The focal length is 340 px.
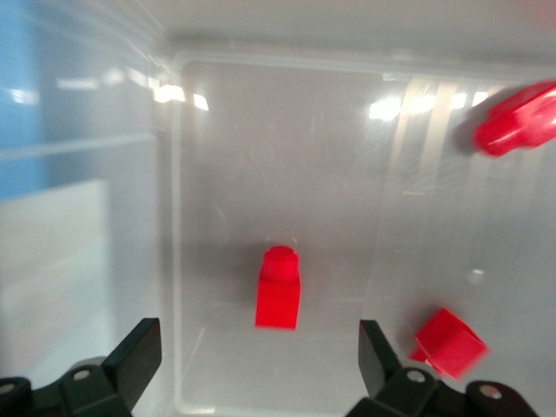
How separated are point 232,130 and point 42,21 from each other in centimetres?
14.0

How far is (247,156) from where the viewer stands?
9.84 inches

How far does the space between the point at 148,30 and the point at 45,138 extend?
106mm

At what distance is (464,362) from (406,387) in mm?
202

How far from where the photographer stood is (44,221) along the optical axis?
9.79 inches

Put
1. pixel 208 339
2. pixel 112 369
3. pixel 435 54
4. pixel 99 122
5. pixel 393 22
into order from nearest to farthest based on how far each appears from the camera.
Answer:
pixel 112 369, pixel 393 22, pixel 435 54, pixel 99 122, pixel 208 339

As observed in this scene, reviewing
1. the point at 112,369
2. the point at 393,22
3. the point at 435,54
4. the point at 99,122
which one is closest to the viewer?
the point at 112,369

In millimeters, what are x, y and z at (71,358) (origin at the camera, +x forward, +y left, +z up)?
(284, 178, -124)

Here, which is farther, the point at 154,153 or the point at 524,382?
the point at 524,382

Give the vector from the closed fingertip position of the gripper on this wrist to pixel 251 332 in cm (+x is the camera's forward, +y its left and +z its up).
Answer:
(12.4, 1.5, -4.1)

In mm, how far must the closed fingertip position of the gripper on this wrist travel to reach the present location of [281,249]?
100

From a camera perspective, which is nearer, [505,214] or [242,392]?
[505,214]

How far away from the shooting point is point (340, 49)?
22.7 centimetres

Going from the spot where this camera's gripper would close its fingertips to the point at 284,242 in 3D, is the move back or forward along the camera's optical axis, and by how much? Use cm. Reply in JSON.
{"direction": "forward", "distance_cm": 10.2}

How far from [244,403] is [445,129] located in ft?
0.945

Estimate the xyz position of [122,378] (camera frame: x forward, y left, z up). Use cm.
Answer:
(11.7, 5.5, -5.8)

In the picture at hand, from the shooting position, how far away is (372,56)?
23.0cm

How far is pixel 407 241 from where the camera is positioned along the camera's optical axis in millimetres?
265

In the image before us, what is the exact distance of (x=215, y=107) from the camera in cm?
24.1

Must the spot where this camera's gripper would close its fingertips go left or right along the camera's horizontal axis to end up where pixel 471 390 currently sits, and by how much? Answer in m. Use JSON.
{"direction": "right", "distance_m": 0.066}

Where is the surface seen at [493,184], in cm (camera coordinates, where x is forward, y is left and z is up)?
(25.2, -16.0, 2.1)

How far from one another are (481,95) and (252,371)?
11.28 inches

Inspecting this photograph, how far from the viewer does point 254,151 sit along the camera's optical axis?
0.249 meters

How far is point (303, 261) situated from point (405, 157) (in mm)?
111

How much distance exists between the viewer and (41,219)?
9.74 inches

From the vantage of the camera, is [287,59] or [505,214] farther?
[505,214]

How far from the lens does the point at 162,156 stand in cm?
25.2
